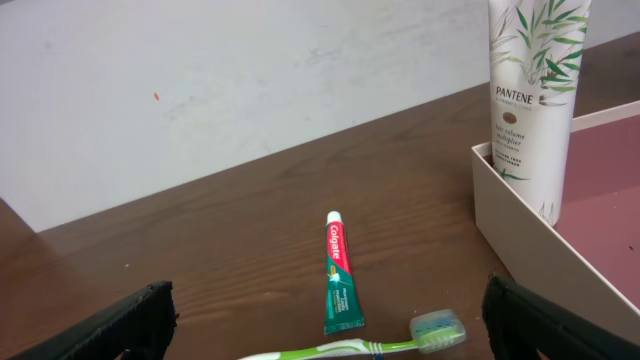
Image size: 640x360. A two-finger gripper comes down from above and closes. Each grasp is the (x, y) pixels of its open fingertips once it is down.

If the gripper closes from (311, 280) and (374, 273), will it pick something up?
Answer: Yes

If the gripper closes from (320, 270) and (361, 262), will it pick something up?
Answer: Yes

